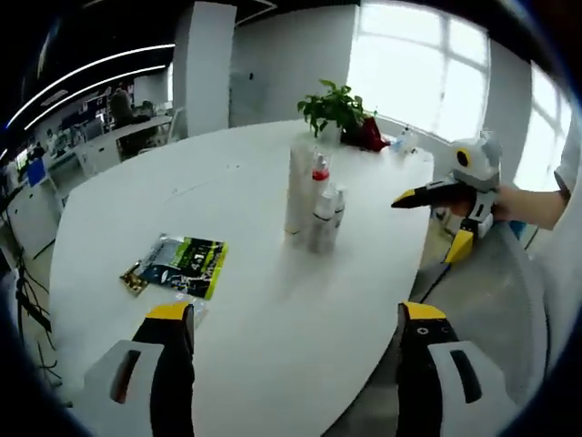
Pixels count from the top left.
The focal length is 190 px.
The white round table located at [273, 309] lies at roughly 253 millimeters from the camera.
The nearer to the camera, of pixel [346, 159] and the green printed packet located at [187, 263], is the green printed packet located at [187, 263].
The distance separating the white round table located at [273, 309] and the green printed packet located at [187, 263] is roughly 167 millimeters.
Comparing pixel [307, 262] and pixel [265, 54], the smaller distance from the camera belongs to pixel [307, 262].
